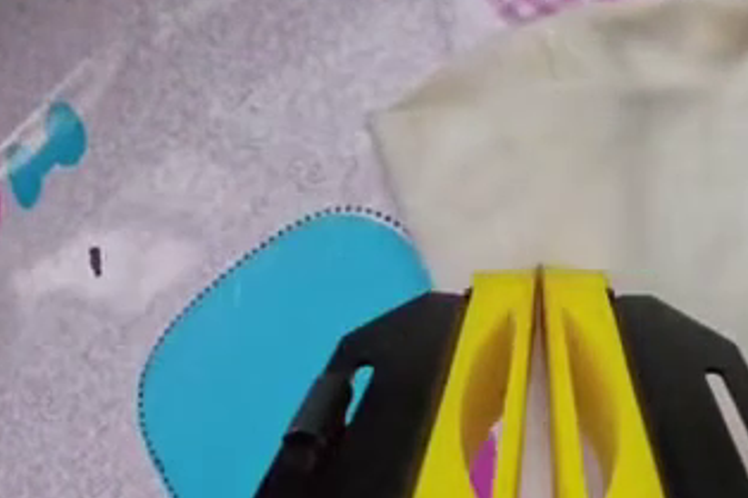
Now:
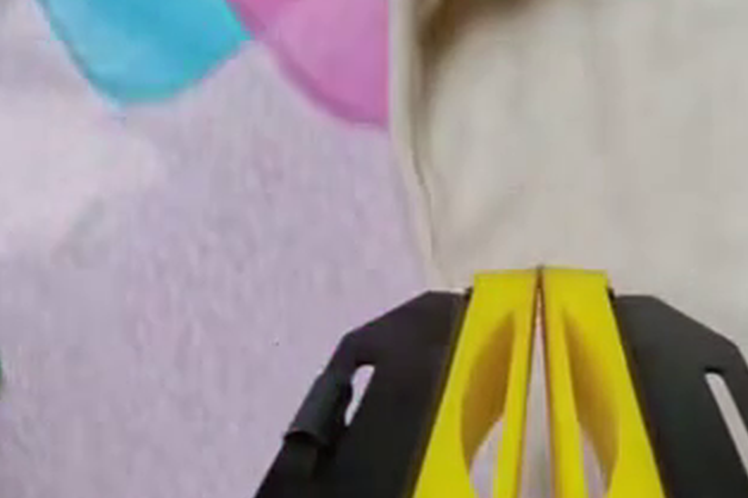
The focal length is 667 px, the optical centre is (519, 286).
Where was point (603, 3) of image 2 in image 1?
out of view
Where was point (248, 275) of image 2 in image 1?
out of view
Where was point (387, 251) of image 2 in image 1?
out of view
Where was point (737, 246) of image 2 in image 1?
out of view
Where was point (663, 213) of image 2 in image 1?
out of view
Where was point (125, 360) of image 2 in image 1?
out of view
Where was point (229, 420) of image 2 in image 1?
out of view
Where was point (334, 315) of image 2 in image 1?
out of view
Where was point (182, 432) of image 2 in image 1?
out of view
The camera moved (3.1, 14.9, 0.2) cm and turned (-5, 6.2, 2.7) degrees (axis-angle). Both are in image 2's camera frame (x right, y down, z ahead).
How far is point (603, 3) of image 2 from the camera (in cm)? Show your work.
In image 1: out of view, so can't triangulate
Estimated depth: about 17.8 cm
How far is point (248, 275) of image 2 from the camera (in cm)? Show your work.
In image 1: out of view, so can't triangulate
Estimated depth: about 18.3 cm
